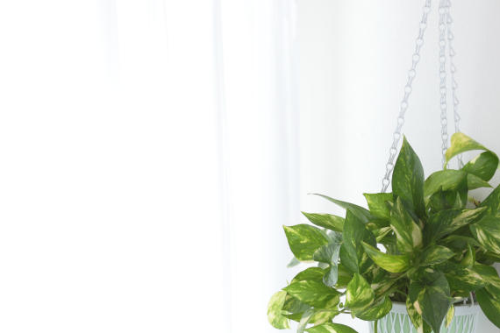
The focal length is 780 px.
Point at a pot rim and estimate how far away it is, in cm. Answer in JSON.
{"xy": [458, 308], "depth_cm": 130.2}
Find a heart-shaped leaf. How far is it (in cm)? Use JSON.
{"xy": [409, 180], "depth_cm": 126.2}
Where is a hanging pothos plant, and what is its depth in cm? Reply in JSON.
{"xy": [407, 266], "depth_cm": 125.0}
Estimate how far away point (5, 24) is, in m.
1.81
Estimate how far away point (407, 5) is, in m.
1.68
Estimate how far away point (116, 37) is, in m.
1.88
